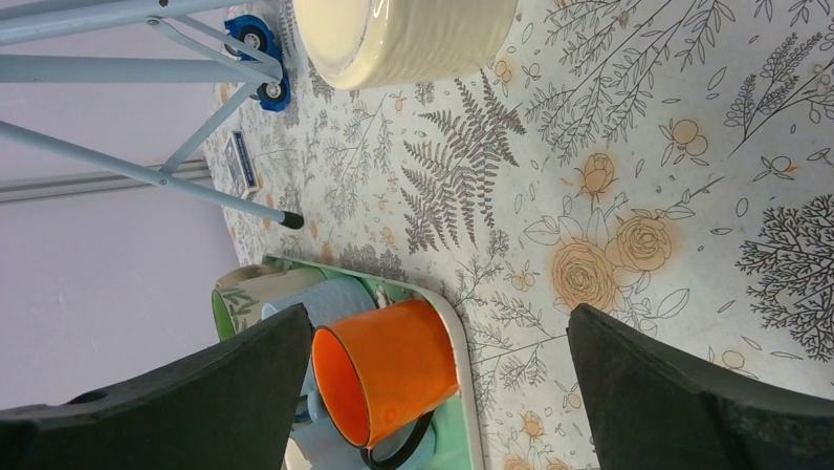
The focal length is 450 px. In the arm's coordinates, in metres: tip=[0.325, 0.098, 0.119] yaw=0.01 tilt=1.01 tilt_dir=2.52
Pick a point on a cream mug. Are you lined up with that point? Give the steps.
Cream mug: pixel (379, 42)
Going straight down, the gripper lands at: (630, 243)
Offset right in the picture ≈ -0.081 m
Offset up in the picture ≈ 0.089 m
Picture right, in the arm's axes = (cos(yaw), sin(yaw)) = (cos(0.01), sin(0.01)) = (1.000, 0.010)
Picture up, in the arm's axes = (-sin(yaw), cos(yaw)) = (-0.010, 1.000)
Move = offset right · picture right + offset up · picture up = -0.081 · (1.000, 0.010) + 0.089 · (-0.010, 1.000) = (-0.082, 0.088) m
New position = tip + move = (0.325, 0.098) + (-0.082, 0.088) = (0.243, 0.186) m
Distance to move = √((-0.082)² + 0.088²) = 0.120 m
Lined up (within 0.02 m)? 0.120 ≥ 0.02, so no
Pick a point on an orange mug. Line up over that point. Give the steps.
Orange mug: pixel (382, 359)
Going straight down, the gripper lands at: (630, 243)
Offset right in the picture ≈ -0.119 m
Offset up in the picture ≈ -0.095 m
Picture right, in the arm's axes = (cos(yaw), sin(yaw)) = (cos(0.01), sin(0.01)) = (1.000, 0.010)
Picture up, in the arm's axes = (-sin(yaw), cos(yaw)) = (-0.010, 1.000)
Move = offset right · picture right + offset up · picture up = -0.119 · (1.000, 0.010) + (-0.095) · (-0.010, 1.000) = (-0.118, -0.096) m
New position = tip + move = (0.325, 0.098) + (-0.118, -0.096) = (0.207, 0.002) m
Distance to move = √((-0.118)² + (-0.096)²) = 0.152 m
Lined up before the move (within 0.02 m)? 0.152 ≥ 0.02, so no
